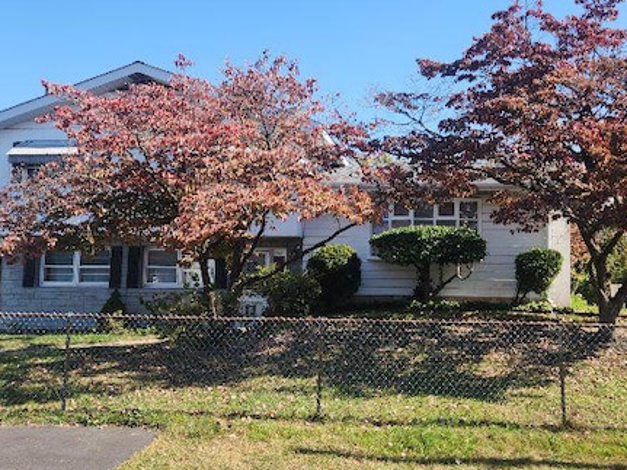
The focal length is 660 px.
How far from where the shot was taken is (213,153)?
10234 millimetres

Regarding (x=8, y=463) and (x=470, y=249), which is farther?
(x=470, y=249)

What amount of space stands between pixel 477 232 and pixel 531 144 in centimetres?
570

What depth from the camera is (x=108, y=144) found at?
32.5 feet

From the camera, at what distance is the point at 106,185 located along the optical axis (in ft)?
35.1

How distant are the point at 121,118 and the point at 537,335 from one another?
8005 millimetres

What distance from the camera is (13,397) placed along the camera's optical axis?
8.92 meters

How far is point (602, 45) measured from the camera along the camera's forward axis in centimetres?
1061

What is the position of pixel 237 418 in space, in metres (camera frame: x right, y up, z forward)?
(-0.85, -2.09, 7.57)

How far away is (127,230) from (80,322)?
8.11m

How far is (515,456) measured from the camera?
612 cm

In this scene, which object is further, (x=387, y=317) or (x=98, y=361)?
(x=387, y=317)

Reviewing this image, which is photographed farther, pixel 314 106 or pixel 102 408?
pixel 314 106

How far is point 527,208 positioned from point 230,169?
18.5 feet

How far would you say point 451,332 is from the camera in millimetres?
12184

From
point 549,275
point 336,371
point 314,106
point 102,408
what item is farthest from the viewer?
point 549,275

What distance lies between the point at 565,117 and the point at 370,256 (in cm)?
750

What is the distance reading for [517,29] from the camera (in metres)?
10.9

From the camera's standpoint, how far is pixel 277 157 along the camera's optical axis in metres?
10.7

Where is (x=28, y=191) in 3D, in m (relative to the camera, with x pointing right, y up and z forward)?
(-4.65, 0.72, 11.14)

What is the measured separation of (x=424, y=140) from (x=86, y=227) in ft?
19.7

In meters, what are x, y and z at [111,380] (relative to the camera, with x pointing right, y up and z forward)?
(-2.91, -2.11, 9.77)

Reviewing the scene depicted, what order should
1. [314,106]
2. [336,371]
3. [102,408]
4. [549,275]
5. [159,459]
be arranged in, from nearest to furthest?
[159,459], [102,408], [336,371], [314,106], [549,275]
